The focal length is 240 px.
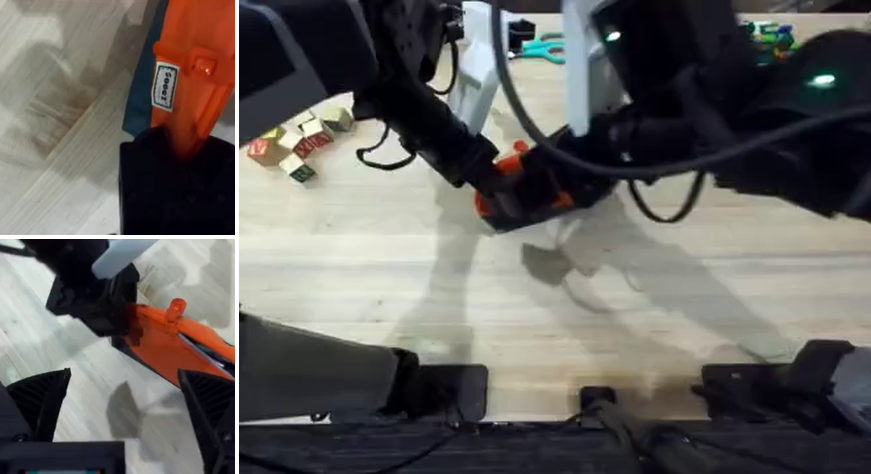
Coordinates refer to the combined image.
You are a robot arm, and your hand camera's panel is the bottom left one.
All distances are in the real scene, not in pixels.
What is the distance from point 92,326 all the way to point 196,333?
0.110 metres

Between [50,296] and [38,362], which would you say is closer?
[50,296]

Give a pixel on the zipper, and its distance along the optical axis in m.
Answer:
(217, 356), 0.253 m

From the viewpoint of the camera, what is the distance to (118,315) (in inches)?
9.72

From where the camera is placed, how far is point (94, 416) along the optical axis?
38.5 centimetres

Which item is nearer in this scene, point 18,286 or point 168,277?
point 168,277

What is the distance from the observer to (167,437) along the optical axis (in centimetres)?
35.3

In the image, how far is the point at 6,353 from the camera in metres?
0.441

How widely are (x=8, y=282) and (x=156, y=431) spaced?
1.255 ft

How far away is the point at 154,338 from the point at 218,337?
71 millimetres

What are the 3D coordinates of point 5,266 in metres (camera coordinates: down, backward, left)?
(-0.175, -0.467, 0.218)

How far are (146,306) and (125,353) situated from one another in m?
0.117

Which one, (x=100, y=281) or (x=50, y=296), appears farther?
(x=50, y=296)

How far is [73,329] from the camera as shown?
16.23 inches

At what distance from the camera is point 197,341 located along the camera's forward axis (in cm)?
25.5

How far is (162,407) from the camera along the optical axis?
35.9cm

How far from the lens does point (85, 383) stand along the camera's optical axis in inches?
15.56

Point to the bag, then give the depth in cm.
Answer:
(184,351), 27.1 cm

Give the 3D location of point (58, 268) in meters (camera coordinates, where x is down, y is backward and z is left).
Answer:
(-0.075, -0.201, 0.050)
